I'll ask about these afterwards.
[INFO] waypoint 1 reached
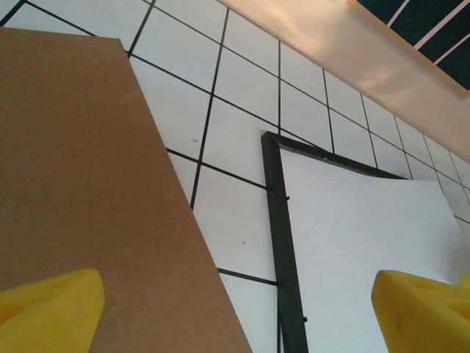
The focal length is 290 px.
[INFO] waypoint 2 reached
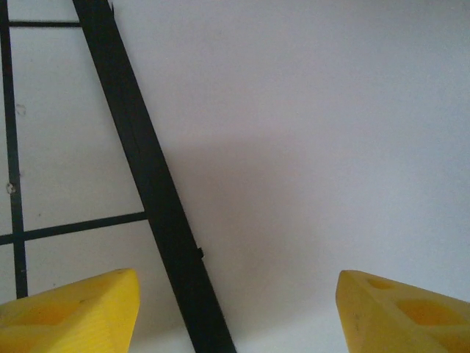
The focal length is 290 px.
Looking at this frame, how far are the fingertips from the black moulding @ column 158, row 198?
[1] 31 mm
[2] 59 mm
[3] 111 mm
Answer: 2
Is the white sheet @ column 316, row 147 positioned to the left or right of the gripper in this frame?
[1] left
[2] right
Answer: 2
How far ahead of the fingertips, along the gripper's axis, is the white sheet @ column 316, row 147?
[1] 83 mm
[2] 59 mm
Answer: 1
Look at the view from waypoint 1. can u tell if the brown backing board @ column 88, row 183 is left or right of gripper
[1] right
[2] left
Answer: 2
